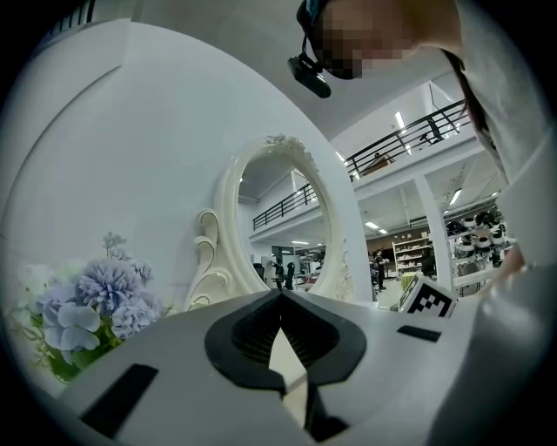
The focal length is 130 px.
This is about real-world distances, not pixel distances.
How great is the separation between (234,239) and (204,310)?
0.227 metres

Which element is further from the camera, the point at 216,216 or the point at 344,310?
the point at 216,216

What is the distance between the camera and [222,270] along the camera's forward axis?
259mm

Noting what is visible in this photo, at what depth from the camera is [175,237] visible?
0.746 feet

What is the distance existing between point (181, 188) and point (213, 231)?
0.416 feet

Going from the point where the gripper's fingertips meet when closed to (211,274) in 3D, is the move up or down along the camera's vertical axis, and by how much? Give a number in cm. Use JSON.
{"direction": "down", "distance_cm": 5.4}

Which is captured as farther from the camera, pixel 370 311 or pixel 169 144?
pixel 169 144

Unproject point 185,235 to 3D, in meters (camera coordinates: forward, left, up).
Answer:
(0.240, 0.192, -0.026)

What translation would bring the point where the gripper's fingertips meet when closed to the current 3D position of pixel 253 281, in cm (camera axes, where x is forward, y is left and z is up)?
(18.1, 6.5, -8.5)

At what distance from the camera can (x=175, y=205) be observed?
24.0 centimetres

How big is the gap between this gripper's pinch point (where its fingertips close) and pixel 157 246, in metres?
0.260

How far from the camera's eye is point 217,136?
33.6 centimetres

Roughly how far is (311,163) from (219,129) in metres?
0.429

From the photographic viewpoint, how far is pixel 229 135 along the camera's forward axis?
36.1 cm

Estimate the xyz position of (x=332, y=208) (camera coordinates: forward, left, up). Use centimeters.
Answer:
(62.0, -26.8, 7.2)

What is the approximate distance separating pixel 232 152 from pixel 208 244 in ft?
0.889

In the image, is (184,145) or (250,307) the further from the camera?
(184,145)

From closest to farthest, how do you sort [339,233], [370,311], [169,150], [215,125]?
[370,311] < [169,150] < [215,125] < [339,233]

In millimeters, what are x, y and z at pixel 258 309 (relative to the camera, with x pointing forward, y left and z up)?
(76, 12, -56)

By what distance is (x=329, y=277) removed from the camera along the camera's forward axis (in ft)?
1.609

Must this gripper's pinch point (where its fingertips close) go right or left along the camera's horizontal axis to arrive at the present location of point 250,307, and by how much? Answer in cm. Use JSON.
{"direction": "left", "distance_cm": 2.6}

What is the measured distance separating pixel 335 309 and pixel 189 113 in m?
0.551

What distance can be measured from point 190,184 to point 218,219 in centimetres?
11.4

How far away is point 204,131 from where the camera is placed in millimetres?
313

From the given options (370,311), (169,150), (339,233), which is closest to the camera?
(370,311)

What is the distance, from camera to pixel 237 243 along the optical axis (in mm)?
290

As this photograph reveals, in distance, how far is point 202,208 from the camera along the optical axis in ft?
0.888
